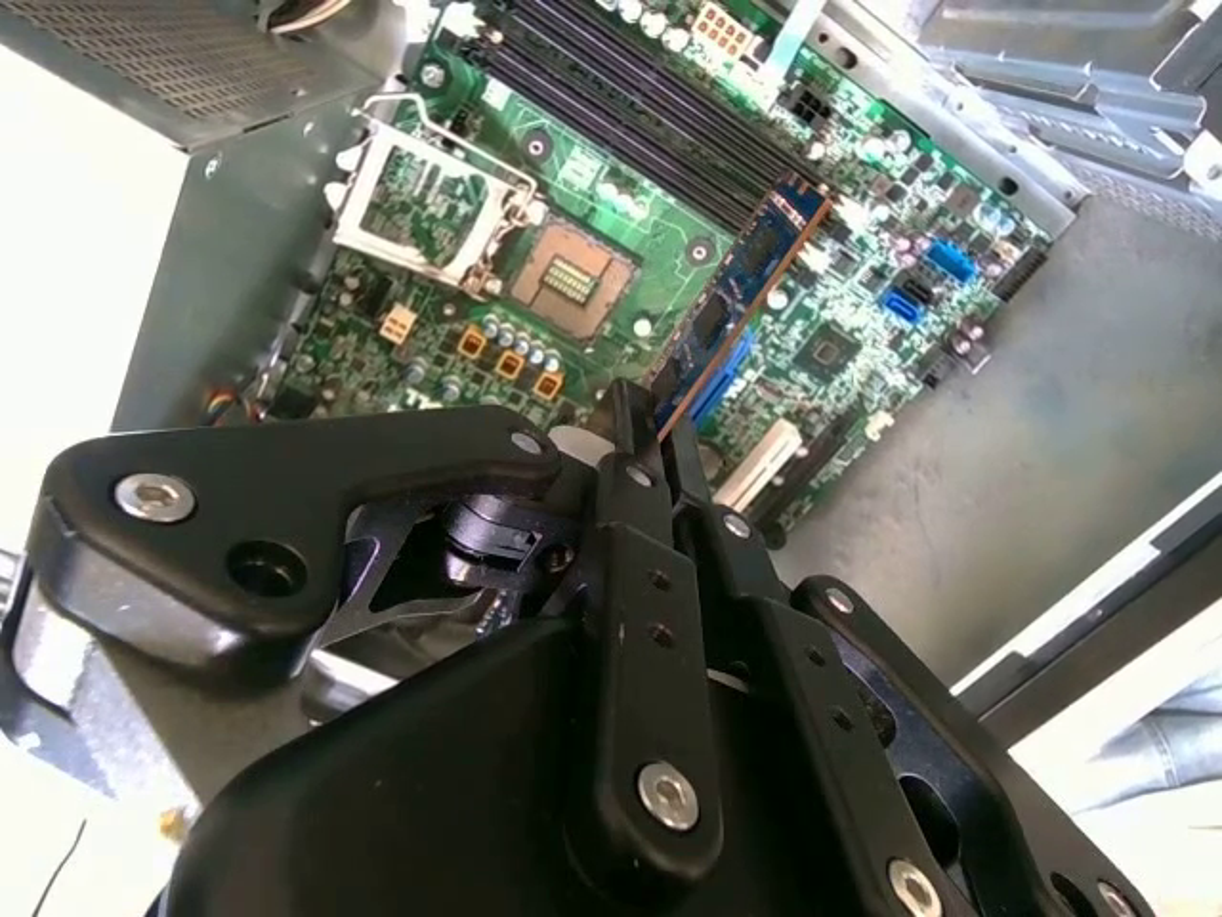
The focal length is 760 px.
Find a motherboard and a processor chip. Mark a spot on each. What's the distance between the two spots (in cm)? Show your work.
Motherboard: pixel (545, 211), depth ≈ 29.4 cm
Processor chip: pixel (575, 277), depth ≈ 30.9 cm
Difference across the image ≈ 2.5 cm
Depth difference = 30.9 - 29.4 = 1.5 cm
Straight-line distance = sqrt(difference across the image^2 + depth difference^2) = sqrt(2.5^2 + 1.5^2) = 2.9 cm
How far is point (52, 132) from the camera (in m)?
0.149
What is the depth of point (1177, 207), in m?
0.225
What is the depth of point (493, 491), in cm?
10.4
